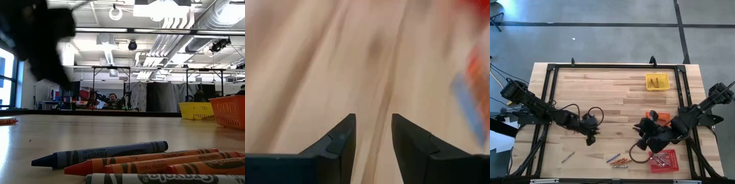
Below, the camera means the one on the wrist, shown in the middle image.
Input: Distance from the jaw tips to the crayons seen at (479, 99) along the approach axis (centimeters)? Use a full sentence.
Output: The fingertips would draw level with the crayons seen at (479, 99) after a forward move of 11.6 centimeters.
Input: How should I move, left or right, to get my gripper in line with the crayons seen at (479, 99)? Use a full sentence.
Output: For alignment with the crayons seen at (479, 99), the direction of travel is right.
